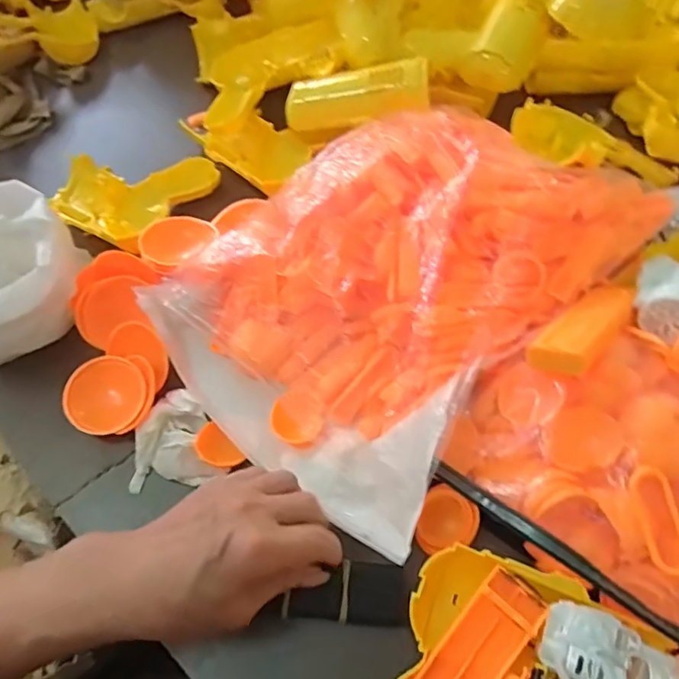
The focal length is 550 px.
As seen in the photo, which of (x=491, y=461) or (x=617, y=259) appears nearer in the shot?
(x=491, y=461)

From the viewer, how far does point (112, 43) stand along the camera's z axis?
612mm

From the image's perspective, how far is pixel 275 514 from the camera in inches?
11.30

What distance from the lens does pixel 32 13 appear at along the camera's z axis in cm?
60.0

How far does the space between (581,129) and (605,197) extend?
0.422 feet

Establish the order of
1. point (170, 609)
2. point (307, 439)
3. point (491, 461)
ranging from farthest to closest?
1. point (307, 439)
2. point (491, 461)
3. point (170, 609)

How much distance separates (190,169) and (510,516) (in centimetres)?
38.3

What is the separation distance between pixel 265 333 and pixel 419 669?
23.1 centimetres

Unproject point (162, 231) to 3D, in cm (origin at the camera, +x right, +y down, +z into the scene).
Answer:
(-14.0, -8.6, 43.6)

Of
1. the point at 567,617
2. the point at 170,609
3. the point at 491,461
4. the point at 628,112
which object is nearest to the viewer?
the point at 170,609

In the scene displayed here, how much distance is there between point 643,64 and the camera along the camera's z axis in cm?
48.6

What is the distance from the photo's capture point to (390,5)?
504mm

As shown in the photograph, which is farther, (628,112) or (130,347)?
(628,112)

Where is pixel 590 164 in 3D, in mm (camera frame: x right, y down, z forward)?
(187, -131, 409)

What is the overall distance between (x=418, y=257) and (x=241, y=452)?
0.569 ft

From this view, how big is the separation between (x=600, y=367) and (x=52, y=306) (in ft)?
1.202

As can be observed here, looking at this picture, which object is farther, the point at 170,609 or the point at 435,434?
the point at 435,434

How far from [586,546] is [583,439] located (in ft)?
0.192

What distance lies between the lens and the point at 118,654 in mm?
432

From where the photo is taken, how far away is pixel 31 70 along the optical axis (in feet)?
1.932

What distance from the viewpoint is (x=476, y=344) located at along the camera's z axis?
34.2 centimetres

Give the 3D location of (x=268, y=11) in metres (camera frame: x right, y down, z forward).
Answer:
(-0.072, -0.331, 0.553)

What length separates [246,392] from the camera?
0.388 meters
